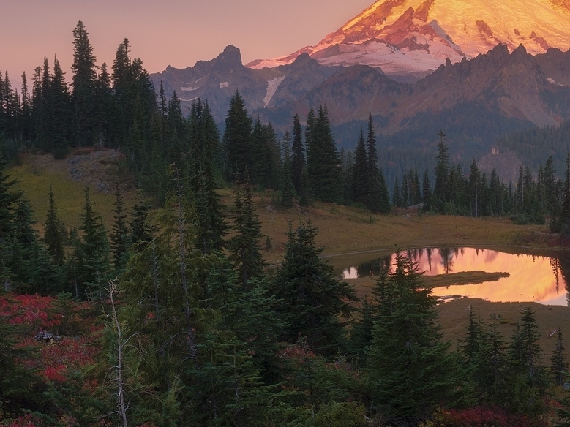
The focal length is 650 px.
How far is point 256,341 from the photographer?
19635 millimetres

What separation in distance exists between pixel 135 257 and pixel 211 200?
34262mm

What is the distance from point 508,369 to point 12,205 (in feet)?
172

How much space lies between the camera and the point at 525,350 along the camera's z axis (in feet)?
91.4

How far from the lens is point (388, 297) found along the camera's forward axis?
22.7 metres

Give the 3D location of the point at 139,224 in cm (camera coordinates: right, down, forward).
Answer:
(-886, 101, 4581)

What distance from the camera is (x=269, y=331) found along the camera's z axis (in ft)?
66.4

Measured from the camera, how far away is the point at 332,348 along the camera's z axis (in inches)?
1189

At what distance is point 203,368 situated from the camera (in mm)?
14694

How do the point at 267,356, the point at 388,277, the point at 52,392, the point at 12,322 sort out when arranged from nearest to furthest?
the point at 52,392 < the point at 267,356 < the point at 388,277 < the point at 12,322

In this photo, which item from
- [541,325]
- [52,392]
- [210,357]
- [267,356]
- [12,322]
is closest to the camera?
[52,392]

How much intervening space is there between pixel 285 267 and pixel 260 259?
9.22 meters

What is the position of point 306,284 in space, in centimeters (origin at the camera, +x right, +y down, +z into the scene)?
(113, 337, 3097)

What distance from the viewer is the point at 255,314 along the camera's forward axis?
777 inches

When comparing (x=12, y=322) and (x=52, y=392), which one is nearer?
(x=52, y=392)

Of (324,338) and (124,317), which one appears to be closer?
(124,317)

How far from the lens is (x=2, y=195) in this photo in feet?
190

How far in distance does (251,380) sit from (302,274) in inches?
672

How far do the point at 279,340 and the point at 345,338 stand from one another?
10.8ft

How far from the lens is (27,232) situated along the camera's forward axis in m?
60.2

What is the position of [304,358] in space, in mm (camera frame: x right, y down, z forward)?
(813, 5525, 24659)

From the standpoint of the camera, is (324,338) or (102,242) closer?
(324,338)

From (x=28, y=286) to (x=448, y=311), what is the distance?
109ft
